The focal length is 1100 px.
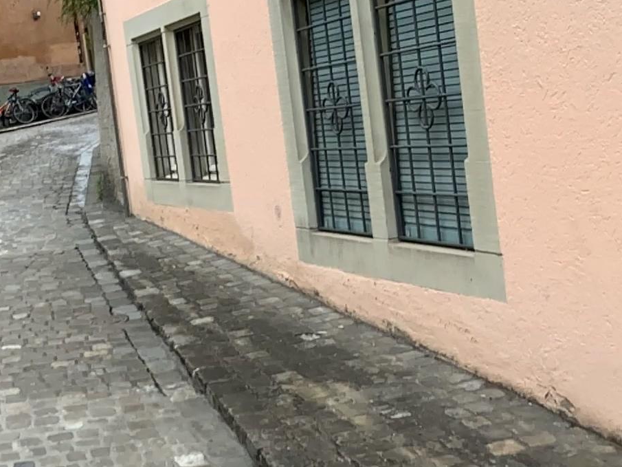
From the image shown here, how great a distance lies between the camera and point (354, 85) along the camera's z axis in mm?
4516

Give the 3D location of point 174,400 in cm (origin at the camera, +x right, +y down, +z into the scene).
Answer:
(-53, 65, 424)

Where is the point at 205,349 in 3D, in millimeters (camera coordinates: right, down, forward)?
(-450, 492, 4681)

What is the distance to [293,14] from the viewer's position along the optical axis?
16.3ft

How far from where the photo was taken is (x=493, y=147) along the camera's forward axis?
11.7ft

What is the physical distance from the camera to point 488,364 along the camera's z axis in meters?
3.89

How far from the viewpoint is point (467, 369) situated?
4.06m

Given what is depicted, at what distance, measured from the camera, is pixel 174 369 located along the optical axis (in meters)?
4.58

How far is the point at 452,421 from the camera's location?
11.9 ft

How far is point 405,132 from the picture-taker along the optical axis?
166 inches

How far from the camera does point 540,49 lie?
3.31 metres
